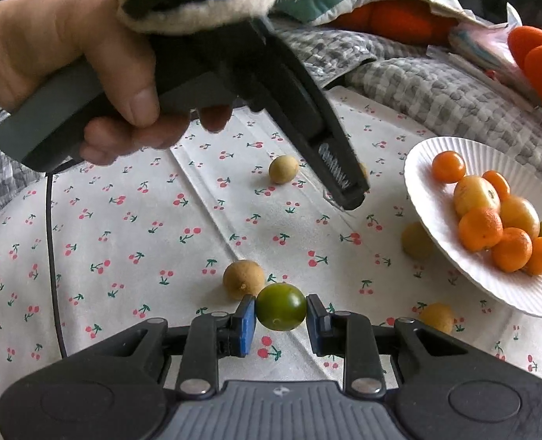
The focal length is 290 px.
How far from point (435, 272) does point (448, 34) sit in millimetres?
581

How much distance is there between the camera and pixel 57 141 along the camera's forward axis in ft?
0.35

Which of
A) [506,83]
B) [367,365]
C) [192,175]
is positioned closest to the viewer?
[367,365]

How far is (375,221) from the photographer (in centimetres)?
23.4

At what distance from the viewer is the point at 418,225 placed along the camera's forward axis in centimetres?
20.5

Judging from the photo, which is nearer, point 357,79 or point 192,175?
point 192,175

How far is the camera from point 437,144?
0.25 meters

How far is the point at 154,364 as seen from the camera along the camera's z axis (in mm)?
68

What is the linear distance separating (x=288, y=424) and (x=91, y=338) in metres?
0.18

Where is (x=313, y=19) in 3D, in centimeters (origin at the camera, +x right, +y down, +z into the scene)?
(7.2, -35.7, 42.1)

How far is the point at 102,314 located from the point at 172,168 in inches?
6.38

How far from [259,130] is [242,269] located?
20.3 cm

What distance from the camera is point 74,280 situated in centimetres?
18.9

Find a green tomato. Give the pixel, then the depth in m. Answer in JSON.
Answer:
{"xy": [281, 306], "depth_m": 0.127}

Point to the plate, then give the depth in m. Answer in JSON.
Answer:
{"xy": [445, 223], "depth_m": 0.203}

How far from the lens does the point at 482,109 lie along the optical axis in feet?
0.93

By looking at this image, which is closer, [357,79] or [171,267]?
[171,267]

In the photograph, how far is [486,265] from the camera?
0.18 meters

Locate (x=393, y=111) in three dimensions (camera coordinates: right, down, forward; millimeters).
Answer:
(172, -156, 365)
